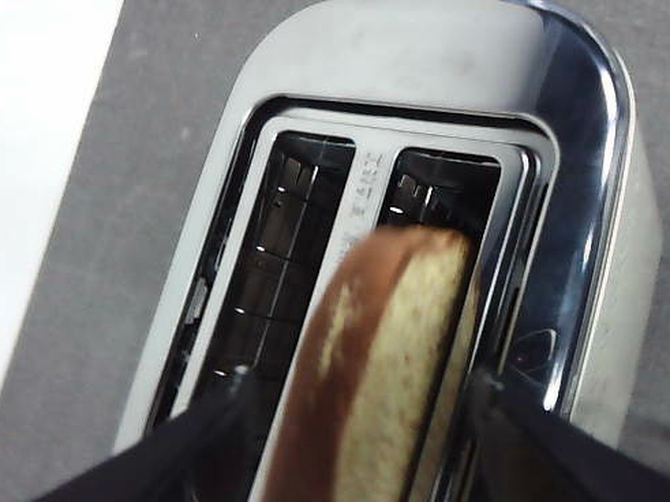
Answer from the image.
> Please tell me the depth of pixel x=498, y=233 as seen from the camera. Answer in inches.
7 in
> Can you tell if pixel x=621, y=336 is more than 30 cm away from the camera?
Nope
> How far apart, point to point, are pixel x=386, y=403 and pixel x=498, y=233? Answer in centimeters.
6 cm
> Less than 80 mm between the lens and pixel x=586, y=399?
Nope
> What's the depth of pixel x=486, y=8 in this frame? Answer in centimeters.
21 cm
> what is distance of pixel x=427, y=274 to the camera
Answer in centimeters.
18 cm
